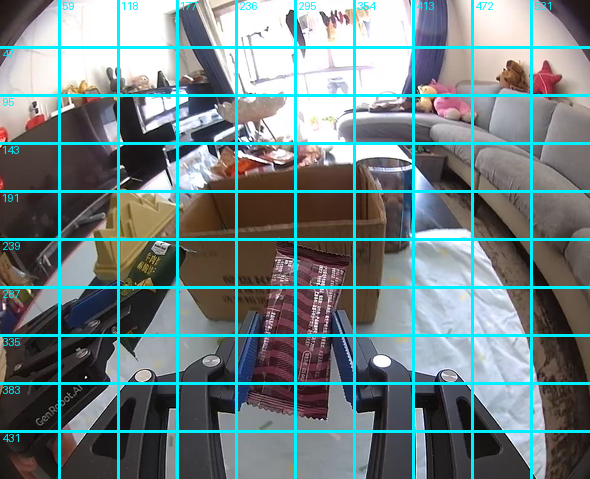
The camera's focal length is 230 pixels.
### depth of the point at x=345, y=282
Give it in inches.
8.7 in

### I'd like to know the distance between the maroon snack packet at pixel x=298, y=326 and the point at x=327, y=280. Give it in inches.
1.2 in

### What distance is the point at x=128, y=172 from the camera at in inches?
60.6 in

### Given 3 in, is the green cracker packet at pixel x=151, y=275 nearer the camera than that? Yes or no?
no

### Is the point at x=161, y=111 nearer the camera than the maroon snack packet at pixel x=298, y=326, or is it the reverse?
the maroon snack packet at pixel x=298, y=326

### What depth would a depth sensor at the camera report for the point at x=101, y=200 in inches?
47.5 in

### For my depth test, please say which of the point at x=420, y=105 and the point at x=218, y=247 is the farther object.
the point at x=420, y=105

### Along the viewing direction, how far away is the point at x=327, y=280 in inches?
4.8 in

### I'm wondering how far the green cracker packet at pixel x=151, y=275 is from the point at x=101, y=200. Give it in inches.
65.9 in

